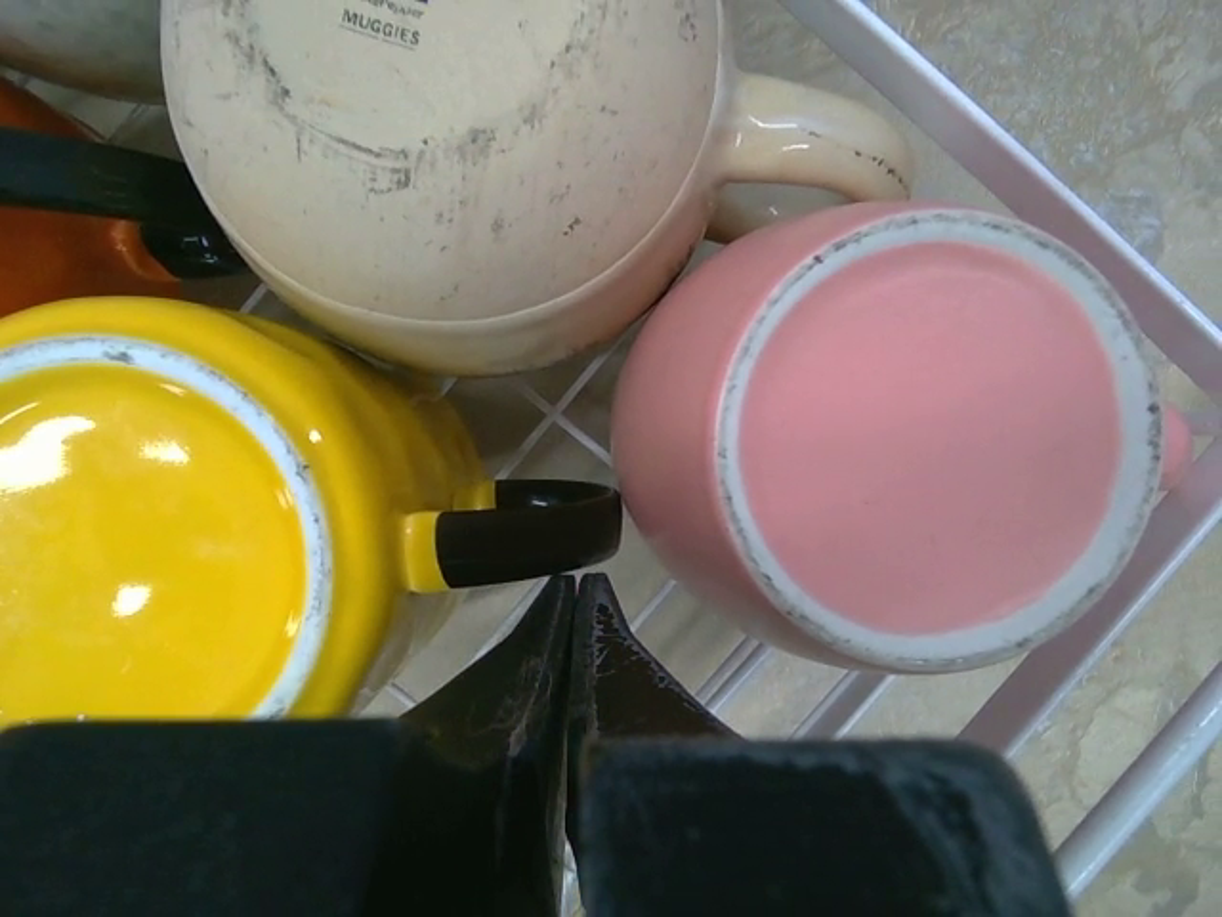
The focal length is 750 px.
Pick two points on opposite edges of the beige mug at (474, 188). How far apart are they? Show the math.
Real size ≈ 12.2 cm
Endpoints: (199, 188), (907, 188)
Size in pixels = 907 - 199 = 708 px
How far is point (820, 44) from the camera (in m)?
0.236
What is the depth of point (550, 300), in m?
0.122
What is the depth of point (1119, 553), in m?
0.093
